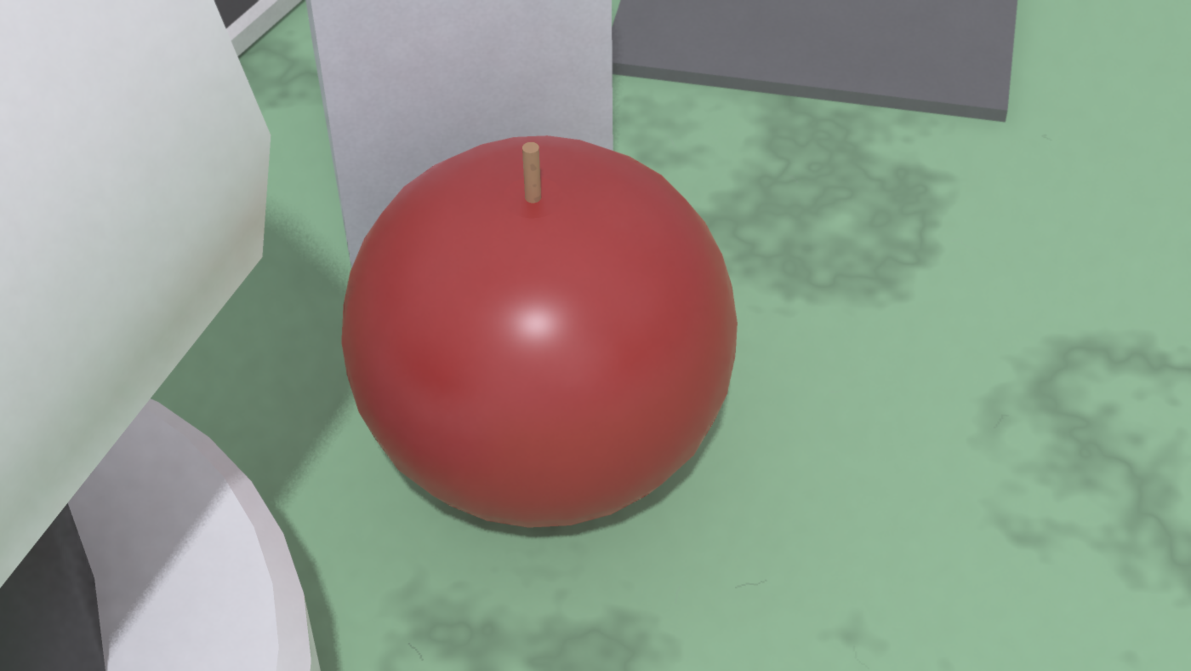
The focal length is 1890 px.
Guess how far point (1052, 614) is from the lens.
308 millimeters
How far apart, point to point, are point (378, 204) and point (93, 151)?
148 millimeters
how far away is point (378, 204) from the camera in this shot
345 millimeters
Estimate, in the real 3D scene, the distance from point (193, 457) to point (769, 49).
171 millimeters
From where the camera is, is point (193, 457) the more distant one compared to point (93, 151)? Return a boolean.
True
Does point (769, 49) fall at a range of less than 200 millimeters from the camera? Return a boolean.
False
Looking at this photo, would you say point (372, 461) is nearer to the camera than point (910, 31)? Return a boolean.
True
